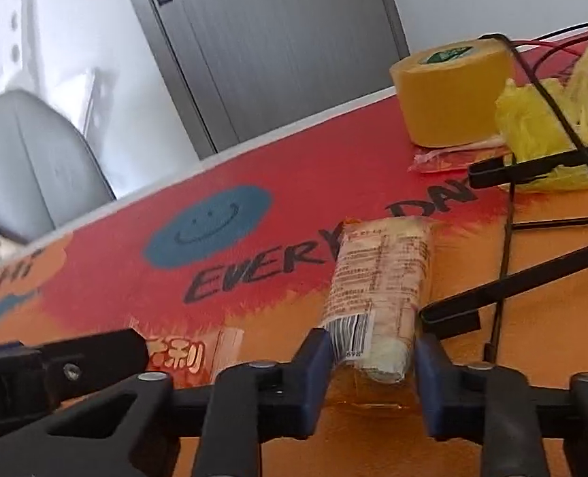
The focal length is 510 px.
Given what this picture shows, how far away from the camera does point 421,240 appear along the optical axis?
170 mm

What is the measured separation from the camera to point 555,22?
763mm

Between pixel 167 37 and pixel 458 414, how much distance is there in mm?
1830

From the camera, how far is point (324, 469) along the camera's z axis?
154mm

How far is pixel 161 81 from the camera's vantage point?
175.9 centimetres

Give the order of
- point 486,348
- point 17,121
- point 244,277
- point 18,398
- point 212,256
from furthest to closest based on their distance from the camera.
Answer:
point 17,121 → point 212,256 → point 244,277 → point 486,348 → point 18,398

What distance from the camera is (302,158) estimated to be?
0.378m

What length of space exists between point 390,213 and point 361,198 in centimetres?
3.1

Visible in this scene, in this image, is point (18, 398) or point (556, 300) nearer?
point (18, 398)

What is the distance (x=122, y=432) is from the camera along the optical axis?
73 millimetres

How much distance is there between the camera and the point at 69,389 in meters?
0.141

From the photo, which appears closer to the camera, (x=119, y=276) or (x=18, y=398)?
(x=18, y=398)

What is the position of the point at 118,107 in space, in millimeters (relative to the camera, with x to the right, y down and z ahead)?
(-664, -478, 1780)

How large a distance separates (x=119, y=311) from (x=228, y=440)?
242 mm

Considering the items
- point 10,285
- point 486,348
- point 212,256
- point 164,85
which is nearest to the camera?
point 486,348

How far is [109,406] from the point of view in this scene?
85 millimetres

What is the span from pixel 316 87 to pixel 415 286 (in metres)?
1.793

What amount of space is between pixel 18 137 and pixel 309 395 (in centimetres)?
96.2

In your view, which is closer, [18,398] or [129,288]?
[18,398]

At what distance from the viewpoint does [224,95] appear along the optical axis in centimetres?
181.7

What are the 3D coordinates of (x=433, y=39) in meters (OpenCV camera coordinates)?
(0.423, -0.625, 1.460)

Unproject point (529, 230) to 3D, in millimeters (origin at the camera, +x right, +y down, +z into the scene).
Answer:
(105, -3, 211)

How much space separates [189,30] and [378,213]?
164.3 cm
